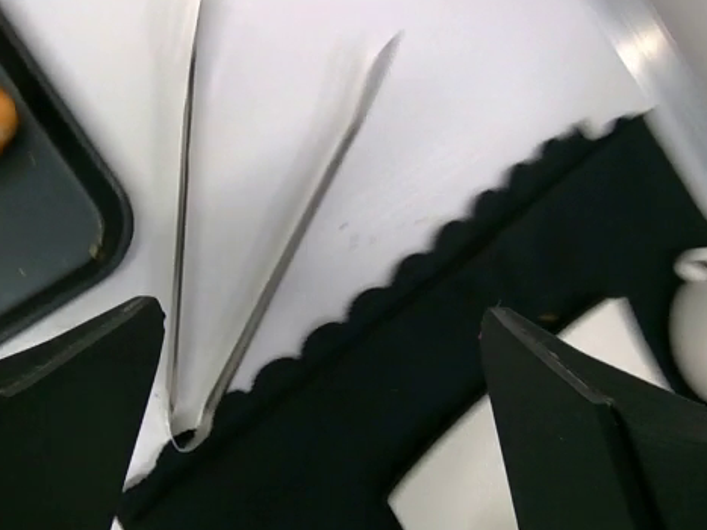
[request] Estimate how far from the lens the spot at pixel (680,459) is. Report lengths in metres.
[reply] I'd say 0.062 m.
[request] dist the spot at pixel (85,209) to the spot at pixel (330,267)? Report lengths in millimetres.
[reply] About 143 mm apart.
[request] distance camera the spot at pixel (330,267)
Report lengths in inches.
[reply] That's 14.4 in.
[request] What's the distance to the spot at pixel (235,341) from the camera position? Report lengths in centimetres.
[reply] About 33.9 cm from the camera.
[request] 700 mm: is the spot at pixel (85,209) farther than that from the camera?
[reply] Nope.
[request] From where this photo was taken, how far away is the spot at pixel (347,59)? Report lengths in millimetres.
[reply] Roughly 390 mm from the viewpoint.
